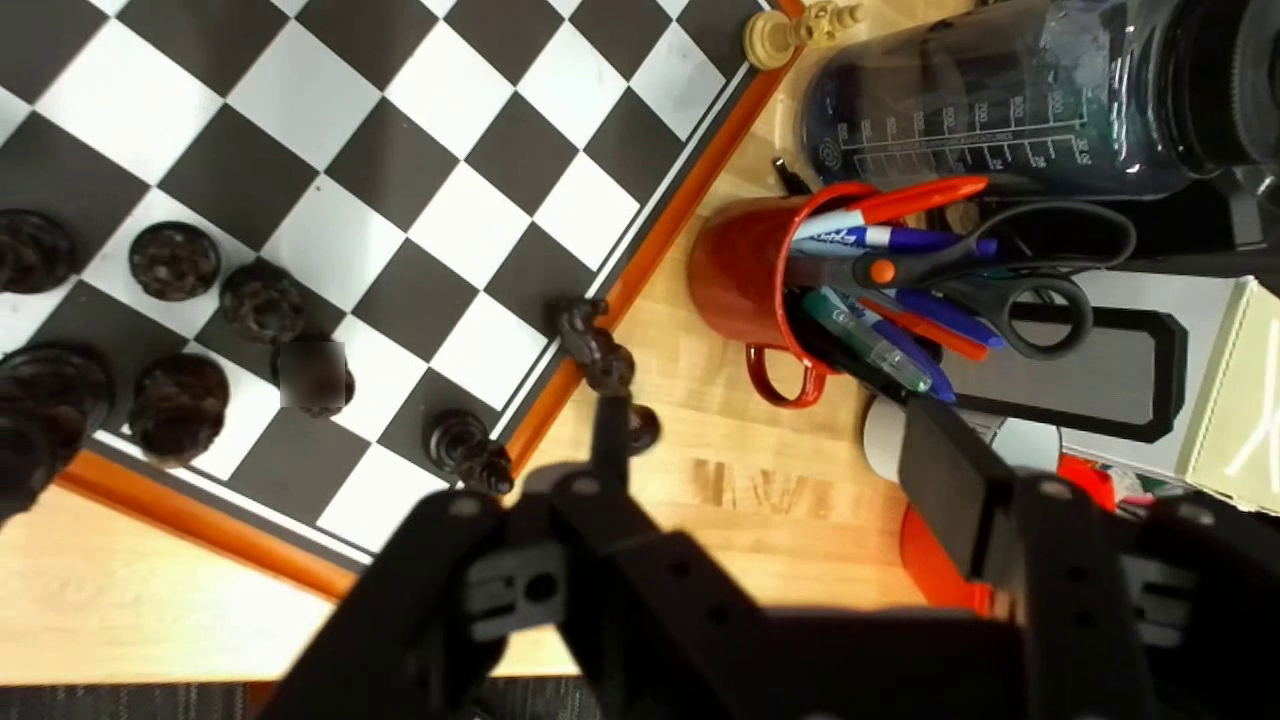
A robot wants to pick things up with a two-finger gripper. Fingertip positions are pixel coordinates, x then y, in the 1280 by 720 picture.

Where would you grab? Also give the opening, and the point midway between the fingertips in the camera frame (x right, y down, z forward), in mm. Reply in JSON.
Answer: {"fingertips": [[109, 269], [233, 265]], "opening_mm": 35, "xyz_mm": [-153, -31, 240]}

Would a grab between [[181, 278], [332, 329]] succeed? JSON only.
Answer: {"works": false, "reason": "blocked"}

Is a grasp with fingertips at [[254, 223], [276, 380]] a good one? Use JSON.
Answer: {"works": true}

